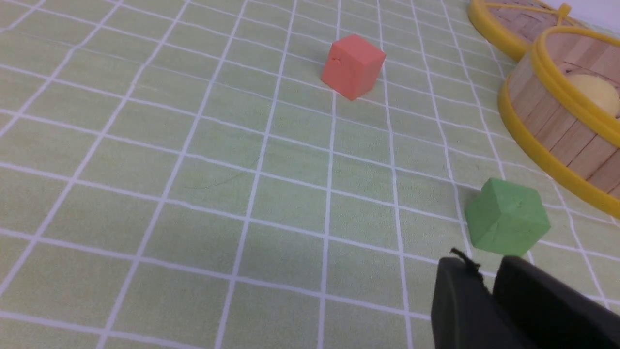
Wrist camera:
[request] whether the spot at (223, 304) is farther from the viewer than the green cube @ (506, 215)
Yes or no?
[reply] No.
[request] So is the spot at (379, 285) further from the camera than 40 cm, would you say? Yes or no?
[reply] No.
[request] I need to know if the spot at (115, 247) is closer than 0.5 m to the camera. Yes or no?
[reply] Yes.
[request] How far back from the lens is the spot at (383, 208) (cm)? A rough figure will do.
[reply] 29 cm.
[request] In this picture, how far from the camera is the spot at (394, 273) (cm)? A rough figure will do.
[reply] 26 cm.
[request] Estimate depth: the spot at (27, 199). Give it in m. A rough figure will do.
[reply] 0.23 m.
